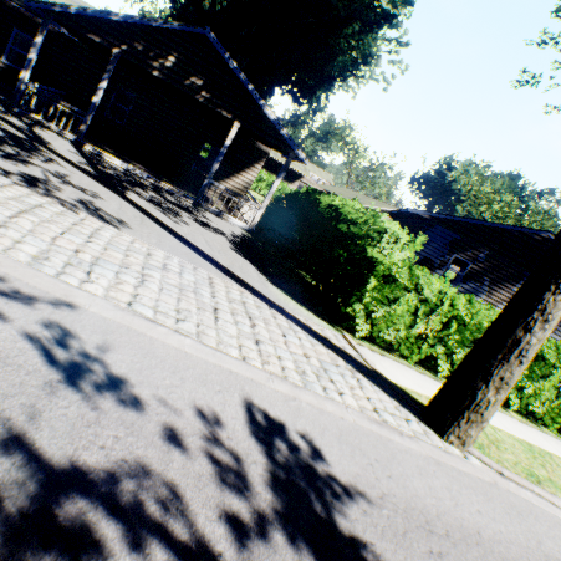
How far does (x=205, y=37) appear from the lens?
43.8ft

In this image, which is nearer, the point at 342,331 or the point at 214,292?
the point at 214,292

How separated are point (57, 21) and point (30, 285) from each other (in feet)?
45.6

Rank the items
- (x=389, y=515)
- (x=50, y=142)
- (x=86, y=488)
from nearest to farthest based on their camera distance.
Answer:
1. (x=86, y=488)
2. (x=389, y=515)
3. (x=50, y=142)

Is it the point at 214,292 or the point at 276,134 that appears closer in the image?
the point at 214,292

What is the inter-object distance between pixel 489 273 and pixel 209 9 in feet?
84.5

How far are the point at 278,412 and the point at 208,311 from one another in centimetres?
214

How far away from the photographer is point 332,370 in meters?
7.45

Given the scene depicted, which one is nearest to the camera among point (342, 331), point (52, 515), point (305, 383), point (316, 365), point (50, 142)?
point (52, 515)

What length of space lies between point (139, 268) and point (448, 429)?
5921 millimetres

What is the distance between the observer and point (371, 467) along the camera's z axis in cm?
529

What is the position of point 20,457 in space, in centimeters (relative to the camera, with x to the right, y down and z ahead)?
(-181, 122, 270)

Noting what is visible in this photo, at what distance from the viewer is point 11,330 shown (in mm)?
3650

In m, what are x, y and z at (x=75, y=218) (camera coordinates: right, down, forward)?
(-3.90, -1.18, 7.07)

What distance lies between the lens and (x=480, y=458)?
7574 mm

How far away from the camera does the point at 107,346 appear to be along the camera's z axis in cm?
431

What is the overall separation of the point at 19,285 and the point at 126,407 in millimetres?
2019

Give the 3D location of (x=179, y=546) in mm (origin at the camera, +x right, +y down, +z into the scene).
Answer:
(-714, 1822, 2888)

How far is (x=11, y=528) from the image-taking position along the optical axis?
2329 mm

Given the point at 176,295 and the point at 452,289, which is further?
the point at 452,289

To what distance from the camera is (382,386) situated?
26.7 ft

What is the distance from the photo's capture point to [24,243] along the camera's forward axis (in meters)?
5.14

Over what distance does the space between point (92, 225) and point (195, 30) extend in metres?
9.46
